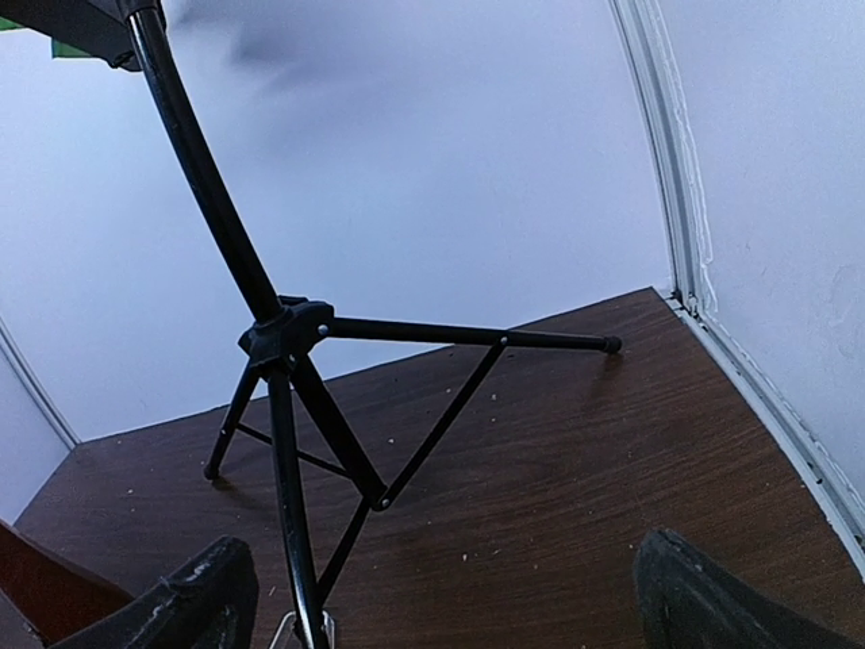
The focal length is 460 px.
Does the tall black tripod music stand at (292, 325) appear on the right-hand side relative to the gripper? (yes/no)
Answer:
No.
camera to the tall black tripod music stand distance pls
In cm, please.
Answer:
Around 26.1 centimeters.
